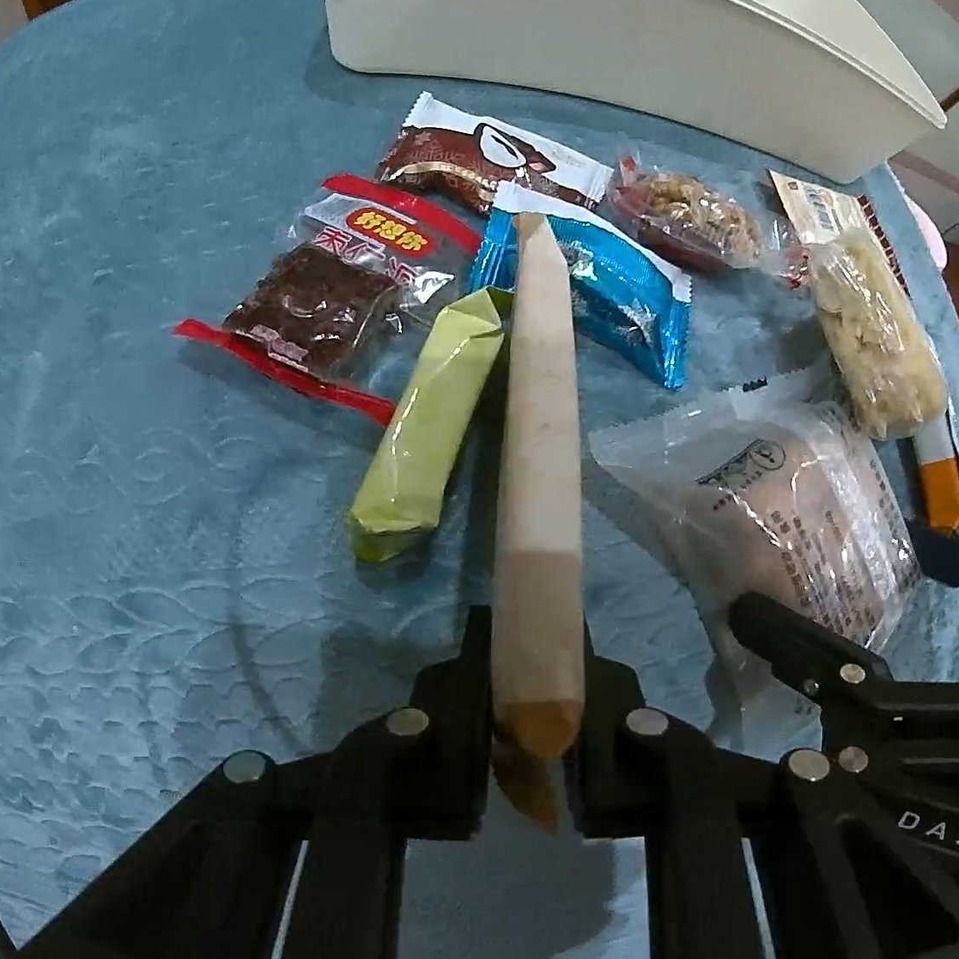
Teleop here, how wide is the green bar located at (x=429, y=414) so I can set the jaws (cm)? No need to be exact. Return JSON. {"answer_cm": 2}
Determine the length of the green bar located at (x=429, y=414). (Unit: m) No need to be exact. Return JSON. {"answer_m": 0.08}
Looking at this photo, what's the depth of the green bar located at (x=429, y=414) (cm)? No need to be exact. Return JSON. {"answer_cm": 12}
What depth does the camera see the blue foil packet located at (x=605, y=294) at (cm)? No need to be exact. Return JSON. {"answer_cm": 15}
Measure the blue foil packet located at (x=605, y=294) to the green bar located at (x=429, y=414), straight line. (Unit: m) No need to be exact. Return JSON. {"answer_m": 0.07}
